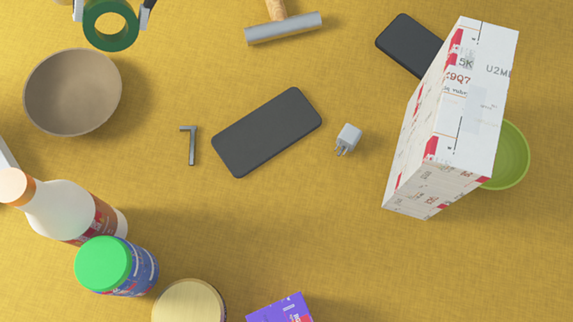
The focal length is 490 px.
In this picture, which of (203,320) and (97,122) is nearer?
(203,320)

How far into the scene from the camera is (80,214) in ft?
1.598

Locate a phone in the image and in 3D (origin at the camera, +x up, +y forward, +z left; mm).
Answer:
(266,132), at (39, 660, 27)

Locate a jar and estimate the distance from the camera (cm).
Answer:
[116, 267], 49.0 cm

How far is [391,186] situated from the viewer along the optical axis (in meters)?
0.608

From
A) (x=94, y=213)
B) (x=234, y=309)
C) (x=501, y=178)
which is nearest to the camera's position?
(x=94, y=213)

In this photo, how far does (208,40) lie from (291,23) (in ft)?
0.408

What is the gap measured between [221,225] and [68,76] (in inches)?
11.97

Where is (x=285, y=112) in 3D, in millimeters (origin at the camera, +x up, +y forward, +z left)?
(67, 669, 1)

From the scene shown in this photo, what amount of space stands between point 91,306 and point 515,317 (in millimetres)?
522

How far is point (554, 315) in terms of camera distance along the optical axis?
1.972 ft

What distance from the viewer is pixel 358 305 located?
60.2 centimetres

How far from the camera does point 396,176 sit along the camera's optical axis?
59.2 centimetres

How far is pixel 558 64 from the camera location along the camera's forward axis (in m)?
0.705

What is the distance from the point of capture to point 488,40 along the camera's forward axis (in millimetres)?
475

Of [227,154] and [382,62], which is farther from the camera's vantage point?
[382,62]

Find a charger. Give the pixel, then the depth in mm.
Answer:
(348, 138), 633 mm

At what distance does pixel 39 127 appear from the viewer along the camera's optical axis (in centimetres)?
63.1

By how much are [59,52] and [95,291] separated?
352 millimetres

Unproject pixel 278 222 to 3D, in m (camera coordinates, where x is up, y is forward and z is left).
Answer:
(-0.080, 0.632, 0.010)
